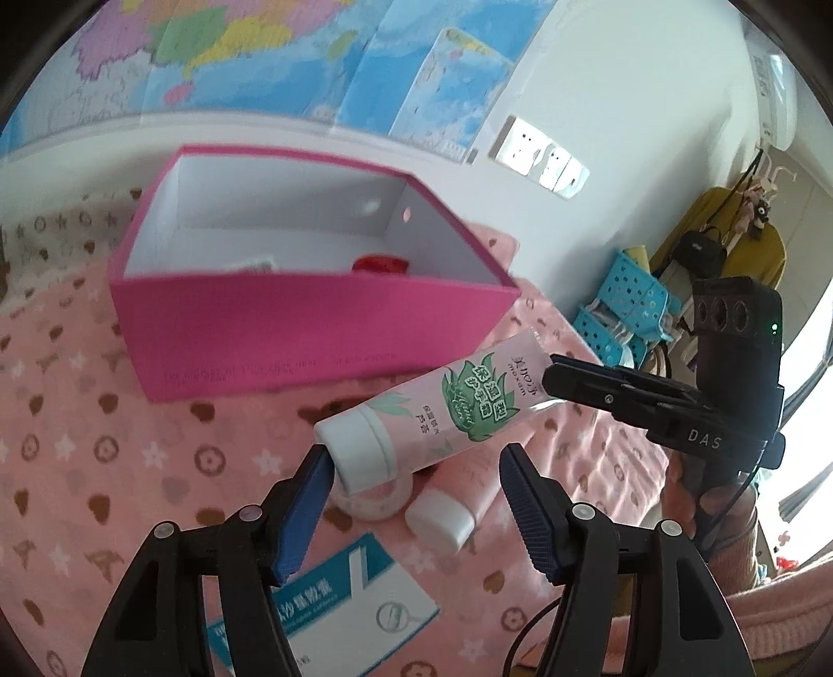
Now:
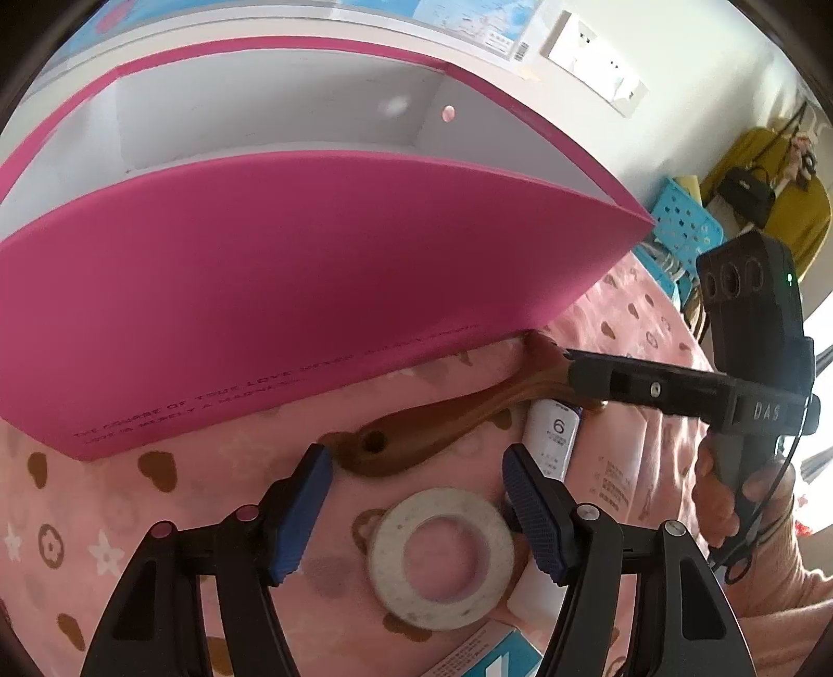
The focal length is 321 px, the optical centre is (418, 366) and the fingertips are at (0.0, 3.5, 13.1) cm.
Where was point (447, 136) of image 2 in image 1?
[405, 232]
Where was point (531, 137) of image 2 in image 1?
[457, 239]
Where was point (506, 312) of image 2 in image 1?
[424, 355]
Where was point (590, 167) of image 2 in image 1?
[490, 260]
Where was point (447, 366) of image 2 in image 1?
[380, 383]
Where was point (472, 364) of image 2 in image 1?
[397, 384]
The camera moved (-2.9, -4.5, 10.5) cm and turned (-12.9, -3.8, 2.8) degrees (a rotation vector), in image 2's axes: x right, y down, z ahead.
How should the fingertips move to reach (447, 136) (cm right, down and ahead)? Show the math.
Same point in image 1: (405, 232)
Lens distortion: too large to triangulate
Depth by eye ≈ 23.7 cm
Right of the camera ≈ 2.7 cm
Down from the camera ≈ -20.9 cm
From the fingertips = (right, down, depth) - fingertips = (2.7, -20.9, 23.7) - (0.0, 3.5, 13.1) = (2.7, -24.4, 10.6) cm
Would the fingertips close on that exact spot? no
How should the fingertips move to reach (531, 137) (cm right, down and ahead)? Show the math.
Same point in image 1: (457, 239)
Lens distortion: too large to triangulate
Depth by eye ≈ 17.2 cm
Right of the camera ≈ 8.0 cm
Down from the camera ≈ -16.0 cm
From the fingertips = (right, down, depth) - fingertips = (8.0, -16.0, 17.2) - (0.0, 3.5, 13.1) = (8.0, -19.5, 4.1) cm
Would the fingertips close on that exact spot? no
